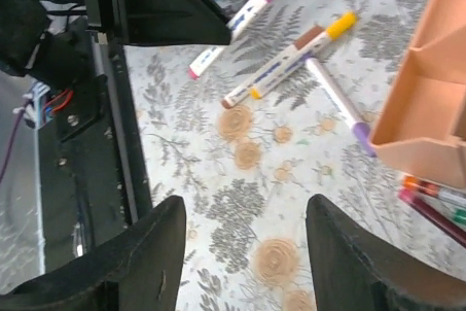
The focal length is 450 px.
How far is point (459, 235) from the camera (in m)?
0.306
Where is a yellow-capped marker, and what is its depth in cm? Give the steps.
Location: (342, 25)
Opposite edges: (252, 96), (355, 14)
Span in the image = √((355 - 252)² + (96 - 14)²) = 132 px
True span ≈ 12.3 cm
Depth = focal length × true span / span in the image = 450 × 12.3 / 132 = 41.9 cm
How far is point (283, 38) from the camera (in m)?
0.457
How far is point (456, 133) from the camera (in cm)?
25.9
